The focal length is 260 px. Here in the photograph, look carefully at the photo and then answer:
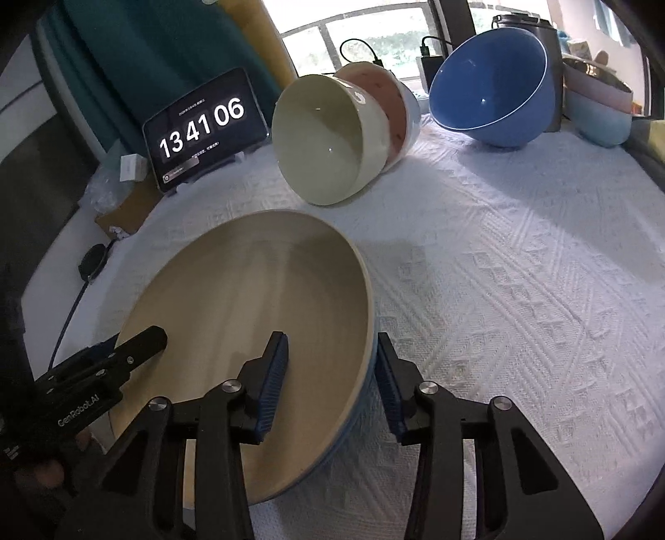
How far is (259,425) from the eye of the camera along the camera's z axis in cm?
6.5

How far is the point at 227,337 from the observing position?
15.3 cm

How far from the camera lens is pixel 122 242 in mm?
391

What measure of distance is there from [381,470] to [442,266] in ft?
0.397

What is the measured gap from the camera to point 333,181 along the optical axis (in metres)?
0.231

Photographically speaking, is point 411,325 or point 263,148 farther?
point 263,148

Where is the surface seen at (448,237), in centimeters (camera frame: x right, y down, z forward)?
(8.2, -2.3, 16.1)

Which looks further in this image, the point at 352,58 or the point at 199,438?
the point at 352,58

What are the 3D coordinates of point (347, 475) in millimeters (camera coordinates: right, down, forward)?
(8, 95, 91)

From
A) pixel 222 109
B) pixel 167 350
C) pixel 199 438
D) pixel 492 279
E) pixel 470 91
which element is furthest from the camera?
pixel 222 109

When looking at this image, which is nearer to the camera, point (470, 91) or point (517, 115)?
point (517, 115)

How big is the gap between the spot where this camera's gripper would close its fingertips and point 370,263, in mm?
64

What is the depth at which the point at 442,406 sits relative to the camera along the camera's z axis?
0.065 m

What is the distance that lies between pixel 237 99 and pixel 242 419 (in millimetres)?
482

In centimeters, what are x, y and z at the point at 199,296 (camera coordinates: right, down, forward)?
(-9.9, 1.9, 17.7)

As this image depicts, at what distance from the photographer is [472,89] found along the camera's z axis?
214 millimetres

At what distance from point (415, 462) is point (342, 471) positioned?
0.034 metres

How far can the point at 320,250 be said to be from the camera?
15.0 centimetres

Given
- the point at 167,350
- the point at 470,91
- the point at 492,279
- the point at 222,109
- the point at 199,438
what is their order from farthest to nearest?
the point at 222,109, the point at 470,91, the point at 167,350, the point at 492,279, the point at 199,438

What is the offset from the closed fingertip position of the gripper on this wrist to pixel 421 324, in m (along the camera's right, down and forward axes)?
(0.049, -0.008, 0.002)

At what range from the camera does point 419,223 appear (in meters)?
0.178

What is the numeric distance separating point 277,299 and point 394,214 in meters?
0.110

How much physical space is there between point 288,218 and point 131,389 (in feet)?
0.571

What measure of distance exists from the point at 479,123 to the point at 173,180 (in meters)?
0.507

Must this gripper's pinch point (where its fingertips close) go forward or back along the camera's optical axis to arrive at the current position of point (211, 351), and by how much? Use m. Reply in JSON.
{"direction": "forward", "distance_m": 0.020}

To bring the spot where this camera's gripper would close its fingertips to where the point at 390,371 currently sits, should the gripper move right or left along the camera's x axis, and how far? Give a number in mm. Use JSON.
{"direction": "right", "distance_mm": 21}

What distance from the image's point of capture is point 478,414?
0.064 meters
